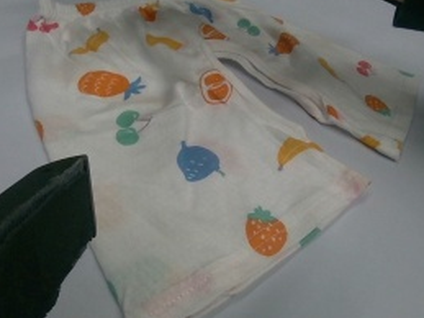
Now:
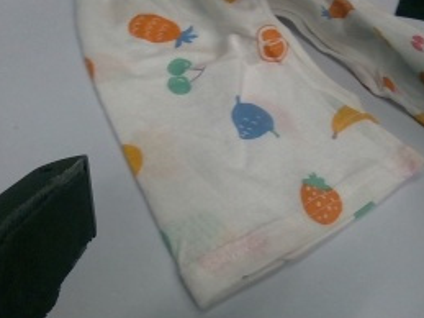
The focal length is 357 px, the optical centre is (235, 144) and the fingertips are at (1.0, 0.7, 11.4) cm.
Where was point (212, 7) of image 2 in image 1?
[159, 57]
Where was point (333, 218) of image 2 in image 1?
[277, 249]
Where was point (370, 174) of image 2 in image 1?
[315, 201]
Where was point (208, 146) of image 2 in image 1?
[155, 192]
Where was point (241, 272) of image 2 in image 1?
[185, 313]
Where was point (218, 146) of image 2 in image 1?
[165, 191]
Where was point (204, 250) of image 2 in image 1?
[148, 295]
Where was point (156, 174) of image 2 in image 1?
[103, 225]
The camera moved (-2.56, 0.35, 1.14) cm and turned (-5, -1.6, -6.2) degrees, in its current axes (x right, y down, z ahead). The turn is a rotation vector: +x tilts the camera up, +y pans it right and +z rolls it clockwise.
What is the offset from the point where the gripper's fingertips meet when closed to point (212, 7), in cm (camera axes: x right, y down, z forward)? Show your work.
Match in image 1: (159, 57)
Lens distortion: small
Corrected for the turn = (159, 57) rotated by (5, 1.6, 6.2) degrees = (179, 16)
Disparity in x = 179 − 212 = -33 px
Pixels from centre = 179 − 235 = -56 px
Depth = (focal length × move right − pixels from centre × move ahead) / disparity = (357 × (-2.56) − (-56) × 1.14) / (-33) = (-913.92 − (-63.84)) / (-33) = -850.08 / (-33) = 25.8 cm
Right of the camera = (x − centre x) × depth / focal length = (212 − 235) × 25.8 / 357 = -1.7 cm
Down from the camera = (y − centre y) × depth / focal length = (7 − 144) × 25.8 / 357 = -9.9 cm
From the fingertips = (right, down, depth) − fingertips = (-1.7, -9.9, 25.8) − (1.0, 0.7, 11.4) = (-2.7, -10.6, 14.4) cm
Between the fingers? no
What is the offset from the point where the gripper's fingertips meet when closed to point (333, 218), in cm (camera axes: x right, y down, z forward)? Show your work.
Match in image 1: (277, 249)
Lens distortion: small
Corrected for the turn = (277, 249) rotated by (5, 1.6, 6.2) degrees = (276, 221)
Disparity in x = 276 − 333 = -57 px
Pixels from centre = 276 − 235 = 41 px
Depth = (focal length × move right − pixels from centre × move ahead) / disparity = (357 × (-2.56) − 41 × 1.14) / (-57) = (-913.92 − 46.74) / (-57) = -960.66 / (-57) = 16.9 cm
Right of the camera = (x − centre x) × depth / focal length = (333 − 235) × 16.9 / 357 = 4.6 cm
Down from the camera = (y − centre y) × depth / focal length = (218 − 144) × 16.9 / 357 = 3.5 cm
From the fingertips = (right, down, depth) − fingertips = (4.6, 3.5, 16.9) − (1.0, 0.7, 11.4) = (3.6, 2.8, 5.5) cm
Between the fingers? no
